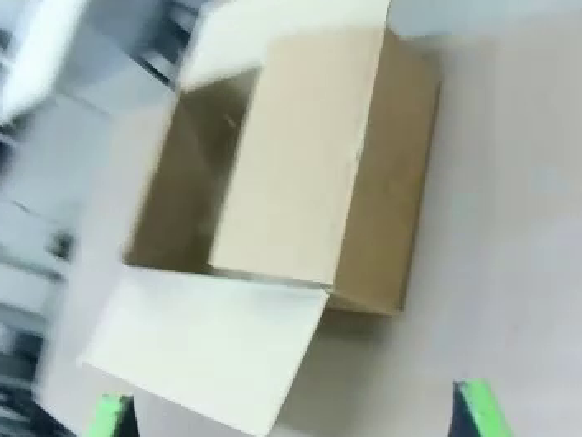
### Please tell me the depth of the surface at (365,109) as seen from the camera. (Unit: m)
Somewhere near 0.505 m.

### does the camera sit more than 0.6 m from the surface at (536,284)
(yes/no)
No.

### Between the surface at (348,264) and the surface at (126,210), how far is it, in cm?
~60.8 cm

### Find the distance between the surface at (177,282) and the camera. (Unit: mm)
It's 633 mm away.

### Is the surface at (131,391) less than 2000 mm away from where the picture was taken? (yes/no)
Yes.

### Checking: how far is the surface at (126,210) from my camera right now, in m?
Estimated at 0.994 m.

